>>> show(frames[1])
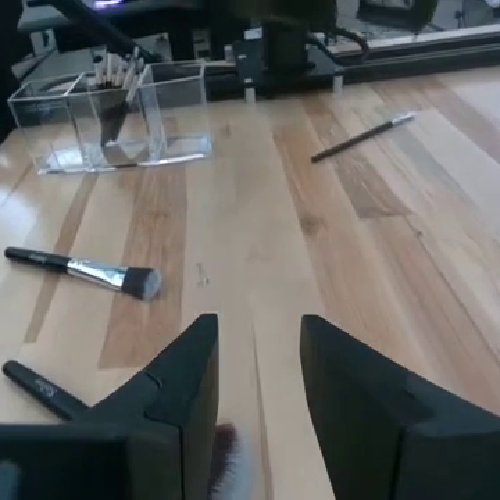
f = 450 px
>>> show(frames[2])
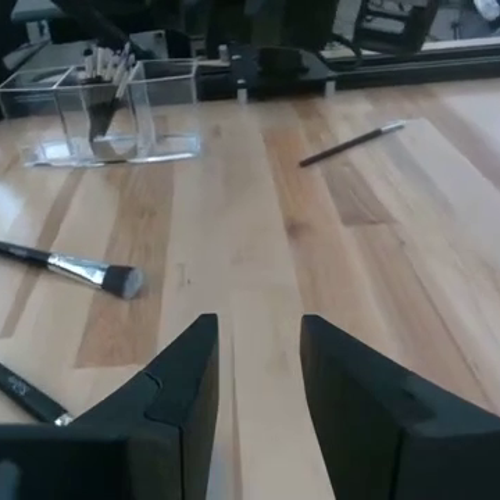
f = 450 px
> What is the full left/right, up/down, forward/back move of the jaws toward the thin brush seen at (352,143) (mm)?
right 119 mm, up 1 mm, forward 347 mm
